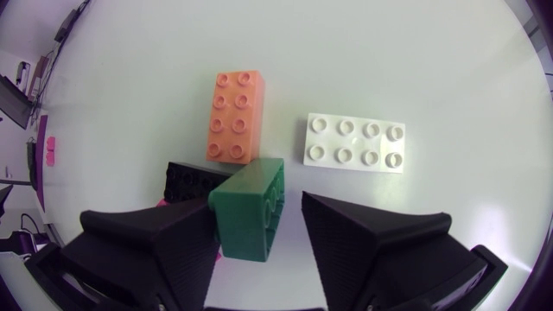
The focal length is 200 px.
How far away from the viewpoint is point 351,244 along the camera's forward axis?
0.064m

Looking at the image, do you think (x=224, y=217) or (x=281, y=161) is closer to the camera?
(x=224, y=217)

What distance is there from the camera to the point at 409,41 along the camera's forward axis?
0.120 meters

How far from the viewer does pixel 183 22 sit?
17.5 centimetres

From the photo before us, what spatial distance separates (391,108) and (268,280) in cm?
15.8

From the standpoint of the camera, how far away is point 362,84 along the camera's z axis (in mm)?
127

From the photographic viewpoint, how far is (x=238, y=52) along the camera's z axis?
15.2 cm

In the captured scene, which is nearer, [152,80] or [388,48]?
[388,48]

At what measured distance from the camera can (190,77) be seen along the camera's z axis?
0.161 m

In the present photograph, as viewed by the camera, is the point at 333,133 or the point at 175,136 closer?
the point at 333,133

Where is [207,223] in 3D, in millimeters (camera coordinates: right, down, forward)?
(-30, 38, 88)

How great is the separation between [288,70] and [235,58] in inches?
1.85

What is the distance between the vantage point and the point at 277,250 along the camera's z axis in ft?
0.420

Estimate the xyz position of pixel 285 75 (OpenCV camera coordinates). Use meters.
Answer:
(0.012, -0.052, 0.141)

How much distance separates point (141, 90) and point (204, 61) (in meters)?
0.085

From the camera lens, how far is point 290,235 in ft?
0.418

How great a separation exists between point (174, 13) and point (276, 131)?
203mm
